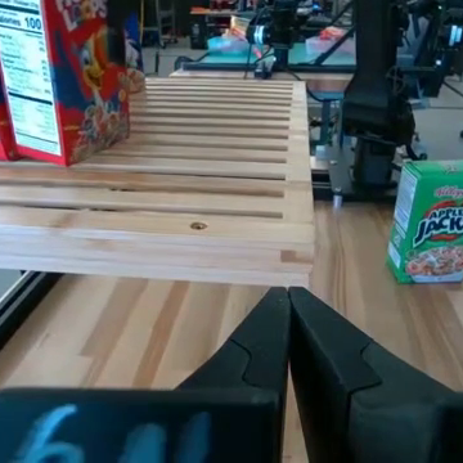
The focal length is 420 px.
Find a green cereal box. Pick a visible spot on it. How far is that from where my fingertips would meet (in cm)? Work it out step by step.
Where the fingertips would meet: pixel (292, 307), depth: about 11.0 cm
Green cereal box: pixel (444, 192), depth: about 39.1 cm
Forward = object depth - fingertip depth = 39.1 - 11.0 = 28.1 cm
Right of the fingertips: about 16.9 cm
Down from the fingertips: about -5.9 cm
Total distance = sqrt(forward^2 + right^2 + down^2) = sqrt(28.1^2 + 16.9^2 + (-5.9)^2) = 33.3 cm
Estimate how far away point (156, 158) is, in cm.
28.4
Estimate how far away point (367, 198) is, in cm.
59.8
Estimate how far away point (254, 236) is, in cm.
19.8
